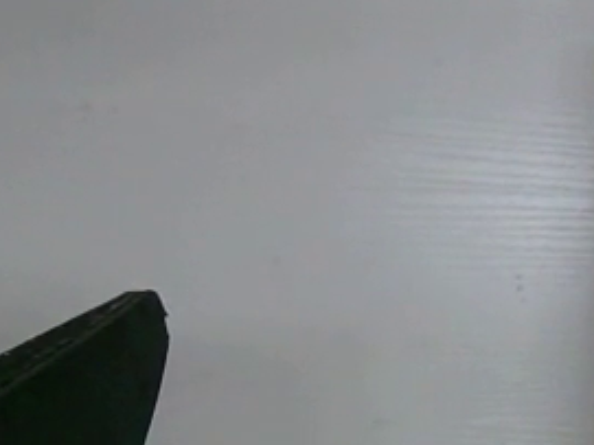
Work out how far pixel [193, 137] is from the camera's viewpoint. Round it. 14 inches
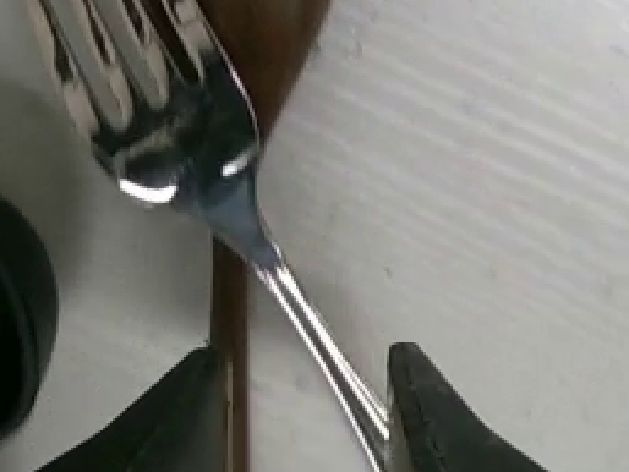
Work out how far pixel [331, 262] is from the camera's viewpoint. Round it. 7 inches
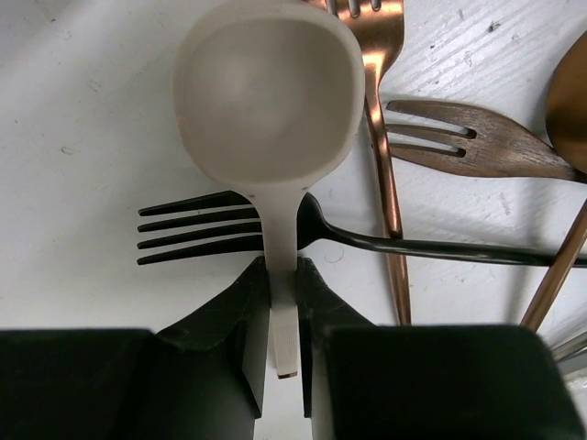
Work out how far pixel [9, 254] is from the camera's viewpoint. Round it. 5 inches
